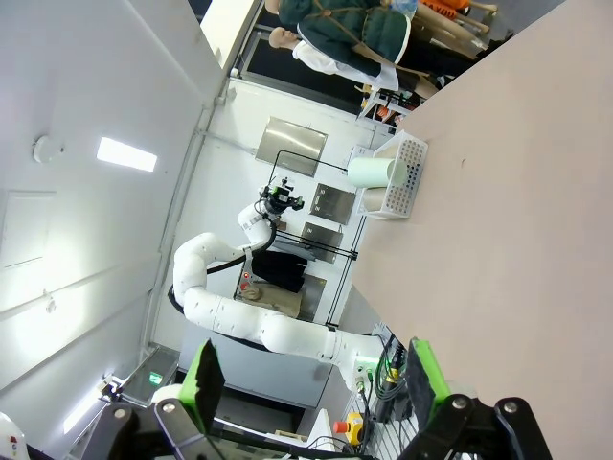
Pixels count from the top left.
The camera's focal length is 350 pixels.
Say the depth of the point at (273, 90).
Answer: Approximately 419.8 centimeters.
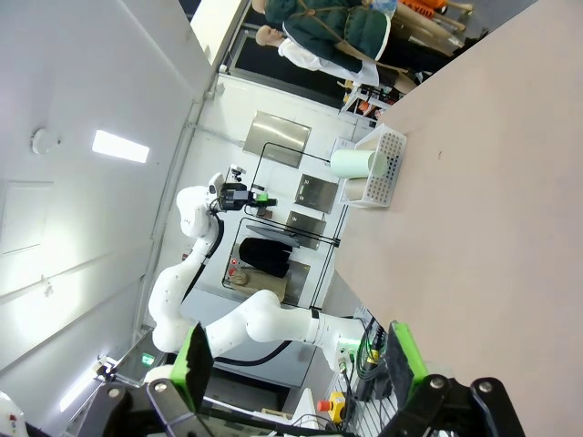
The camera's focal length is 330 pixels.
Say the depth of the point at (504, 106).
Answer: Approximately 39.9 centimeters.
